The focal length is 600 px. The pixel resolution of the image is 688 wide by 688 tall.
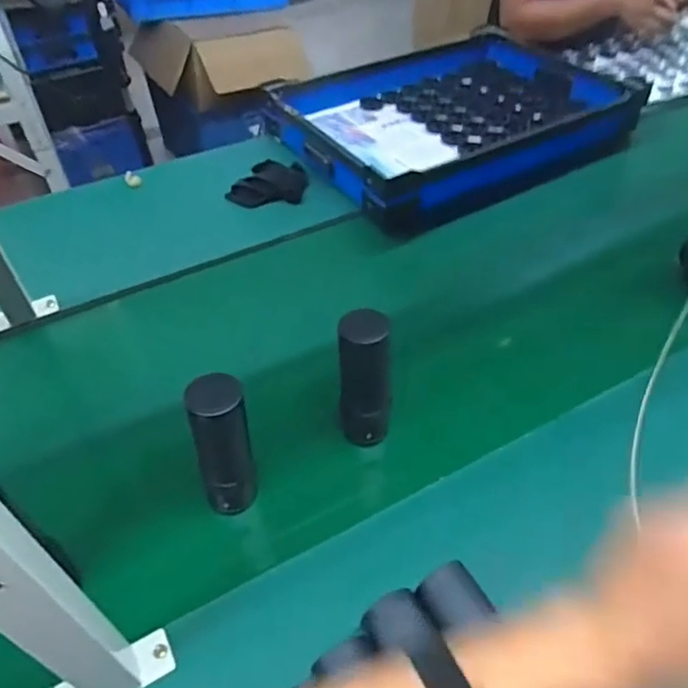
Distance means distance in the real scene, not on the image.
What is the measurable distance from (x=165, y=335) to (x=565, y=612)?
0.809 meters

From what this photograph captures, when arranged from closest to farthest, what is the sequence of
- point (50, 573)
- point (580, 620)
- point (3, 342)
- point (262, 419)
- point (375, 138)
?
1. point (580, 620)
2. point (50, 573)
3. point (262, 419)
4. point (3, 342)
5. point (375, 138)

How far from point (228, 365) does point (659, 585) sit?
0.844 meters

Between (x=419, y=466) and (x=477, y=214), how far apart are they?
1.483 ft

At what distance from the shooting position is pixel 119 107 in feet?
6.657

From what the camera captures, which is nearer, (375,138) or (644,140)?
(375,138)

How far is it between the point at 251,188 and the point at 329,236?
16.7 centimetres

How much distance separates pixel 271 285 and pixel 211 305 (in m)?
0.112

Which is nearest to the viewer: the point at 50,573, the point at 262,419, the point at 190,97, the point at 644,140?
the point at 50,573

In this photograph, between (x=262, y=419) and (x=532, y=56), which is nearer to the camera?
(x=262, y=419)

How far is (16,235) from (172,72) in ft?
5.756

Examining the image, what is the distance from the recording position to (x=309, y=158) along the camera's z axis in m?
1.104

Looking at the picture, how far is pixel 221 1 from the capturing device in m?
2.371

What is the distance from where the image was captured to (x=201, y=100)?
2.412 metres

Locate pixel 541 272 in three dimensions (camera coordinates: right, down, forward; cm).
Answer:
(30.5, -11.0, 91.8)

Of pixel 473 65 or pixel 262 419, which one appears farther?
pixel 473 65

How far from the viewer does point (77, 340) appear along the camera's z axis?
91.9 centimetres

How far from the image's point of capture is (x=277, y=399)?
29.82 inches

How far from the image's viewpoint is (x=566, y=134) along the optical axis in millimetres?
1081

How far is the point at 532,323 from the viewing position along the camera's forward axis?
0.923 m

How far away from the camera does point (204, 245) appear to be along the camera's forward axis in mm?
1017

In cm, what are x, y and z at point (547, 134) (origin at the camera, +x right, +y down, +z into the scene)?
(36.7, -37.7, 107.2)

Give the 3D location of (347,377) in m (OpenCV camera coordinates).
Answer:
(0.004, 0.037, 0.648)
